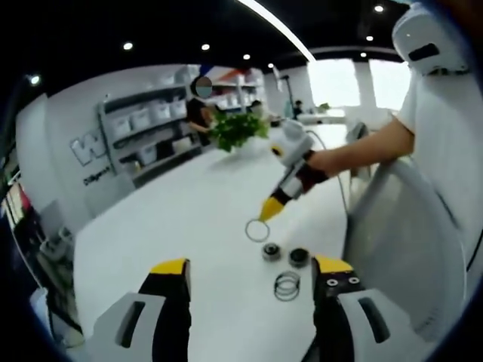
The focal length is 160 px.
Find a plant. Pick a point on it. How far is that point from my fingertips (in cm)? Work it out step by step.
Where the fingertips would meet: pixel (251, 260), depth: about 11.6 cm
Plant: pixel (232, 131), depth: about 86.7 cm
Forward = object depth - fingertip depth = 86.7 - 11.6 = 75.1 cm
Right of the fingertips: about -8.7 cm
Down from the fingertips: about -36.3 cm
Distance = sqrt(forward^2 + right^2 + down^2) = sqrt(75.1^2 + (-8.7)^2 + (-36.3)^2) = 83.9 cm
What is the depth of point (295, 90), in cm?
443.7
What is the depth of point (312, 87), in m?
4.094
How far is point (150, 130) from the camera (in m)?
2.188
